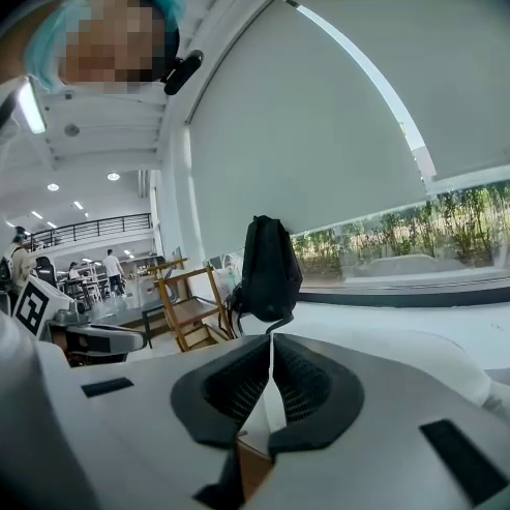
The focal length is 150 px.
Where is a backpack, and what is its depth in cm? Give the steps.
Position in the image: (268, 269)
Edge pixels: (242, 272), (299, 289)
Size in pixels = sqrt((299 - 242)^2 + (289 - 272)^2) = 59 px
True size: about 28.9 cm
Distance = focal length * true size / size in pixels = 150 * 28.9 / 59 = 73.5 cm
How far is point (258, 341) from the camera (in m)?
0.10
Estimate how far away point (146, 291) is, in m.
2.05
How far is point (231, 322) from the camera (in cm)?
77.4
